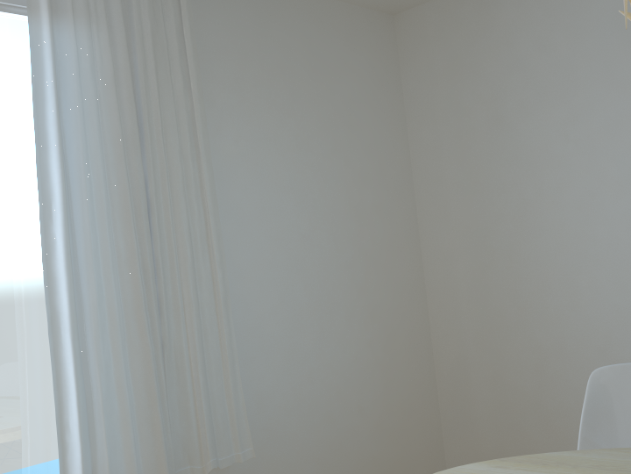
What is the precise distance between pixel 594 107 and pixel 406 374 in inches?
64.2

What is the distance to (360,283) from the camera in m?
3.86

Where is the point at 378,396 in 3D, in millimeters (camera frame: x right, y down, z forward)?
(312, 787, 3857)

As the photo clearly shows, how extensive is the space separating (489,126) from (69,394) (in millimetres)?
2343

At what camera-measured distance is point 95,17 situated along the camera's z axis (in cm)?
291

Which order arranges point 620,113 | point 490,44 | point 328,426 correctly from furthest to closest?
point 490,44 > point 328,426 > point 620,113

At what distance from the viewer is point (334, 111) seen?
12.7 feet

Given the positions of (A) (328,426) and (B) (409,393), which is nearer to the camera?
(A) (328,426)

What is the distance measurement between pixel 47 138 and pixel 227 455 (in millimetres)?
1373

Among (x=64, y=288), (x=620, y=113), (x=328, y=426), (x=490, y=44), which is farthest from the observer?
(x=490, y=44)

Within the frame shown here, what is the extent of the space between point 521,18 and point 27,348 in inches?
104

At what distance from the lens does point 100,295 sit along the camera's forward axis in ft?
9.11

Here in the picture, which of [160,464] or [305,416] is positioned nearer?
[160,464]

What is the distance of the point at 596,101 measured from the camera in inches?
136

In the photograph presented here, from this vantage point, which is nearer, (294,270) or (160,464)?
(160,464)

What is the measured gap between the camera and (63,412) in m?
2.70

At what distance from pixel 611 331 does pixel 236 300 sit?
1691mm

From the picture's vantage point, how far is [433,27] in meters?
4.10

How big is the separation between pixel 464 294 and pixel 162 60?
1.95 m

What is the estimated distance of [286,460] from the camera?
341cm

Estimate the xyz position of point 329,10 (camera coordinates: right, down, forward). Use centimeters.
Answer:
(7, -115, 392)

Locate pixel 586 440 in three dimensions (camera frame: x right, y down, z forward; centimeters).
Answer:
(91, 68, 257)

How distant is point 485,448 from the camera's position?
398 centimetres
